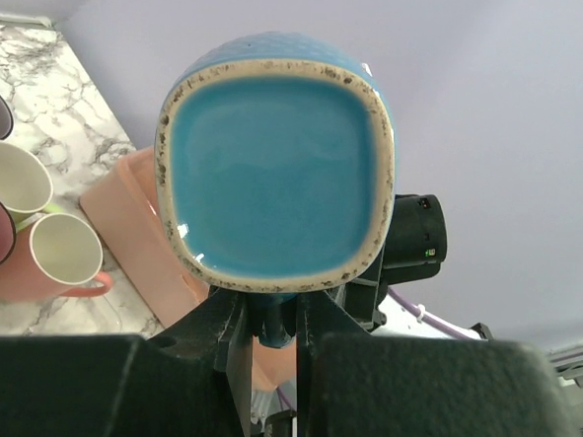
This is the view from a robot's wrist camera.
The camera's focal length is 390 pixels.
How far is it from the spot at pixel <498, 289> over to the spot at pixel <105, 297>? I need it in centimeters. 70cm
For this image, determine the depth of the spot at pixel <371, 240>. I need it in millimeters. 91mm
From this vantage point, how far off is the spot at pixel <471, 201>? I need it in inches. 28in
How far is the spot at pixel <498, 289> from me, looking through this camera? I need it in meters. 0.75m
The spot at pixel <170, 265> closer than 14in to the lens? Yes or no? No
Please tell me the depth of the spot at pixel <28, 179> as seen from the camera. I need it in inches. 17in
